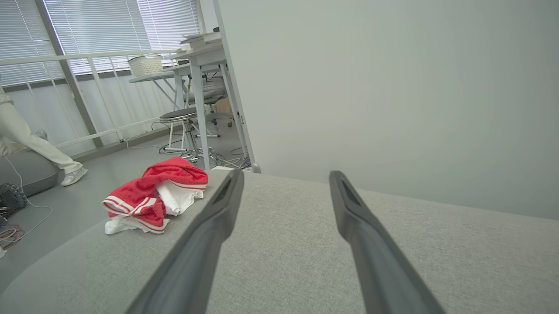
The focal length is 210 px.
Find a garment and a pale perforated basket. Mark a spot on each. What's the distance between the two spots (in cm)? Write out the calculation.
Garment: at (171, 183), depth ≈ 45.4 cm
Pale perforated basket: at (144, 66), depth ≈ 187.8 cm
Gap in the image plane ≈ 131.7 cm
Depth gap = 187.8 - 45.4 = 142.4 cm
Total distance = √(gap in the image plane² + depth gap²) = √(131.7² + 142.4²) = 194.0 cm
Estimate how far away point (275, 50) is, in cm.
64.1
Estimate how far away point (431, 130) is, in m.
0.485
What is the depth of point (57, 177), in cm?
202.6
